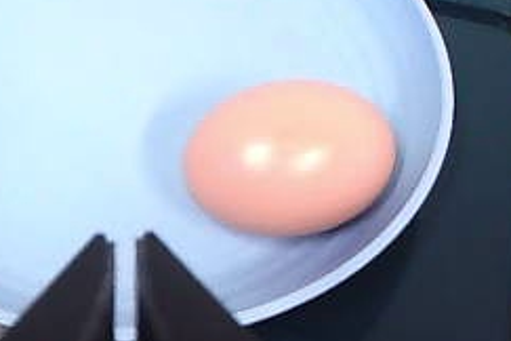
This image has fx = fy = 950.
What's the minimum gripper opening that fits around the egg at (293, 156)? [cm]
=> 5.8 cm
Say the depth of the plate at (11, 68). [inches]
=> 12.6 in
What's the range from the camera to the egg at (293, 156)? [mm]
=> 254 mm
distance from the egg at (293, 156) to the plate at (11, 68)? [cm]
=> 10.8 cm
